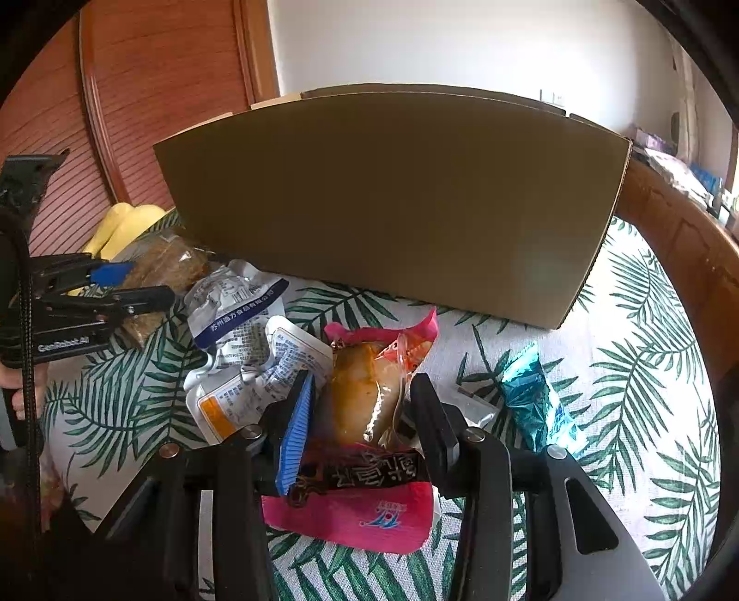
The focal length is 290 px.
Judging by eye, the shiny blue wrapper @ [533, 400] is 10.7 cm from the camera.
Of the spot at pixel [530, 354] and the spot at pixel [422, 304], the camera is farther from the spot at pixel [422, 304].
The camera is separated from the spot at pixel [471, 151] by 9.8 cm.
The distance from the camera to the box @ [393, 203] is 13.1 cm.
From the viewpoint of this photo, the spot at pixel [531, 501] is 5.6 cm away.
The z-distance from the camera to the spot at pixel [292, 354] is 13.6 cm.
The spot at pixel [160, 180] sits 68.6 cm from the camera.
Between the shiny blue wrapper @ [533, 400] and the spot at pixel [530, 354], the distance is 2.6 cm.
